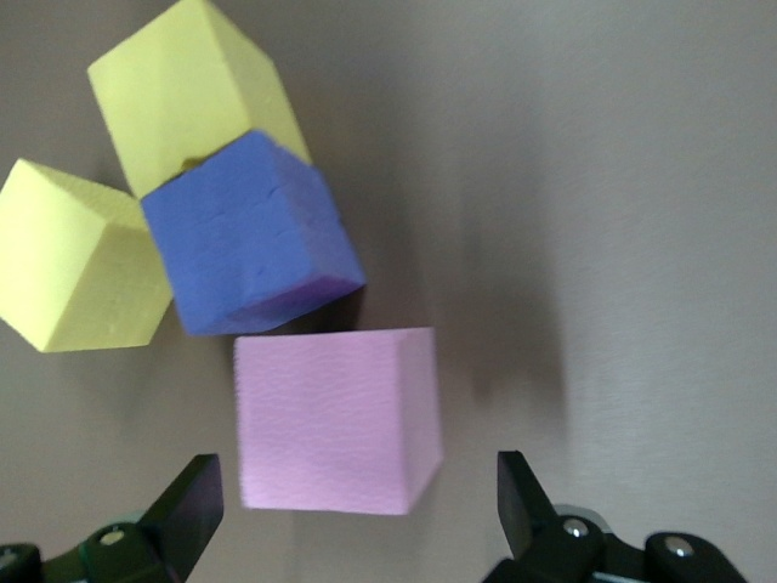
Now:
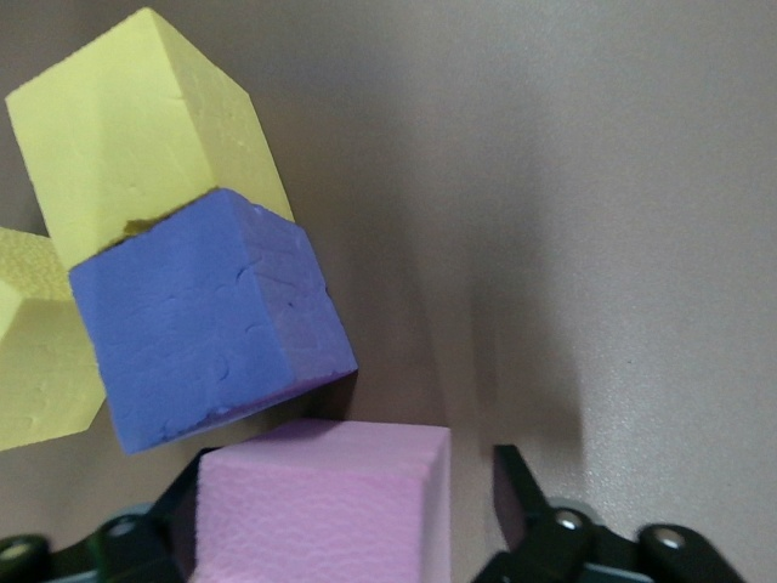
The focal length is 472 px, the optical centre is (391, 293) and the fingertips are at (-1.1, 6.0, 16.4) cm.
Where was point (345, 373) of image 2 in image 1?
[354, 286]
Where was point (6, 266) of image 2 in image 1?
[91, 201]
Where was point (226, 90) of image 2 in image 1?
[256, 57]
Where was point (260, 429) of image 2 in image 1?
[284, 333]
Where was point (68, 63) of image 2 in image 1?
[134, 39]
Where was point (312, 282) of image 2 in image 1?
[328, 212]
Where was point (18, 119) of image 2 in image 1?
[98, 84]
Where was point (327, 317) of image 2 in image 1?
[339, 240]
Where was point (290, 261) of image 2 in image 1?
[310, 192]
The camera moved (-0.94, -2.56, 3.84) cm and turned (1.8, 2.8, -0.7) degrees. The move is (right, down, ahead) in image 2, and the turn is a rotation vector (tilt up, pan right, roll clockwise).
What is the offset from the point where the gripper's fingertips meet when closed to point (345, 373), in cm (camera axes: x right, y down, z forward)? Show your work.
Same point in image 1: (354, 286)
Lens distortion: small
Without the rotation = (354, 286) rotated by (-1.8, -2.8, 0.7) degrees = (331, 300)
Disparity in y = 300 - 373 = -73 px
Pixels from centre = 300 - 293 = 7 px
Depth = (focal length * move down - pixels from centre * move ahead) / disparity = (472 * (-2.56) - 7 * 3.84) / (-73) = (-1208.32 - 26.88) / (-73) = -1235.2 / (-73) = 16.9 cm
Right of the camera = (x - centre x) * depth / focal length = (345 - 391) * 16.9 / 472 = -1.6 cm
Down from the camera = (y - centre y) * depth / focal length = (373 - 293) * 16.9 / 472 = 2.9 cm
From the fingertips = (right, down, depth) - fingertips = (-1.6, 2.9, 16.9) - (-1.1, 6.0, 16.4) = (-0.5, -3.1, 0.5) cm
Is that point where the fingertips would close? no
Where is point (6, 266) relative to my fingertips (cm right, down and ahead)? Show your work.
Same point in image 1: (91, 201)
Lens distortion: small
Without the rotation = (91, 201) rotated by (-1.8, -2.8, 0.7) degrees = (61, 210)
Disparity in y = 210 - 266 = -56 px
Pixels from centre = 210 - 293 = -83 px
Depth = (focal length * move down - pixels from centre * move ahead) / disparity = (472 * (-2.56) - (-83) * 3.84) / (-56) = (-1208.32 - (-318.72)) / (-56) = -889.6 / (-56) = 15.9 cm
Right of the camera ~ -13.2 cm
Down from the camera ~ -0.9 cm
From the fingertips = (right, down, depth) - fingertips = (-13.2, -0.9, 15.9) - (-1.1, 6.0, 16.4) = (-12.1, -6.9, -0.5) cm
Is that point where the fingertips would close? no
